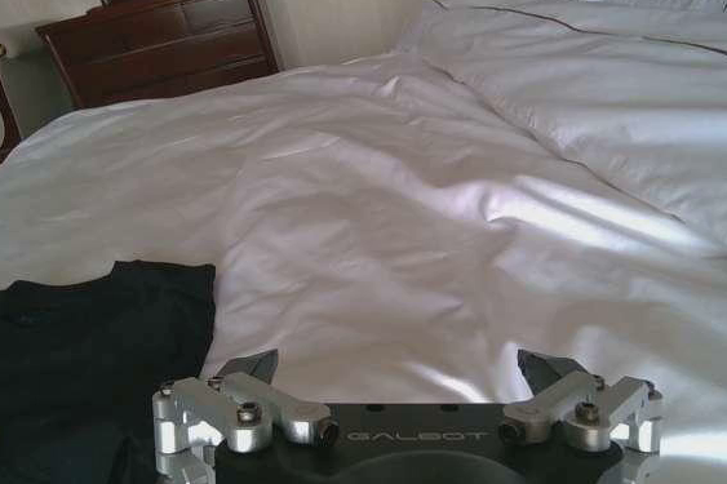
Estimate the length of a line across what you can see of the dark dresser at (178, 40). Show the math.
True span ≈ 114.3 cm
Edges: (60, 69), (263, 21)
Apparent span = sqrt((263 - 60)^2 + (69 - 21)^2) = 209 px
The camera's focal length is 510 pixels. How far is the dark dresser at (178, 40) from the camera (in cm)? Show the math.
Distance from the camera = focal length * true span / apparent span = 510 * 114.3 / 209 = 278.9 cm
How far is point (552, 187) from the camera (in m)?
0.514
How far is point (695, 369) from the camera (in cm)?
31.5
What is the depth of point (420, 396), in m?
0.348
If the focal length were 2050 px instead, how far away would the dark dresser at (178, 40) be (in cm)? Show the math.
Distance from the camera = focal length * true span / apparent span = 2050 * 114.3 / 209 = 1121.1 cm
